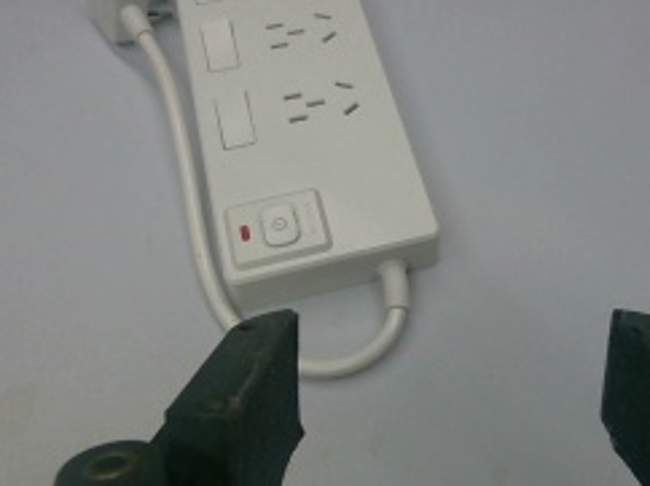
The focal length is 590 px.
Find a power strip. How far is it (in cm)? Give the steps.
Pixel: (318, 197)
Edges: (202, 154), (401, 121)
Size in pixels = √((401 - 202)² + (154 - 121)²) = 202 px
Real size ≈ 8.4 cm
Distance = focal length · real size / size in pixels = 590 · 8.4 / 202 = 24.5 cm
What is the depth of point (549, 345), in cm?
23.5
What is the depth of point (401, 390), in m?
0.23
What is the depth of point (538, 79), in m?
0.29
